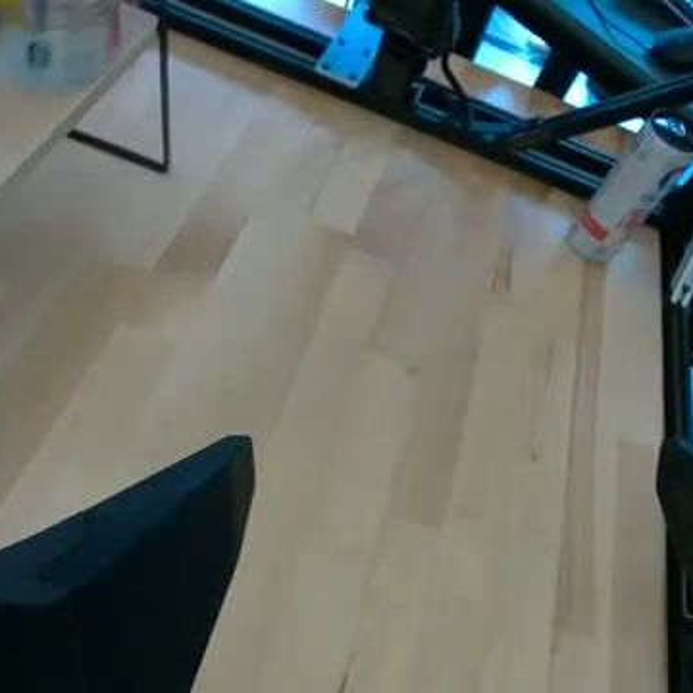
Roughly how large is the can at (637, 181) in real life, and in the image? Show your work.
Physical size ≈ 15.9 cm
Edges: (581, 254), (686, 119)
Apparent size = √((686 − 581)² + (254 − 119)²) = 171 px
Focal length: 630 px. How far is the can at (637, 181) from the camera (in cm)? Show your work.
Depth = focal length × physical size / apparent size = 630 × 15.9 / 171 = 58.6 cm
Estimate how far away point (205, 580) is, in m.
0.086
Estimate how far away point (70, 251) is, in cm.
49.3
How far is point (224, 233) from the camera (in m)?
0.546
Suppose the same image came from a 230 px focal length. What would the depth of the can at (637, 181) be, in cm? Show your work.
Depth = focal length × physical size / apparent size = 230 × 15.9 / 171 = 21.4 cm
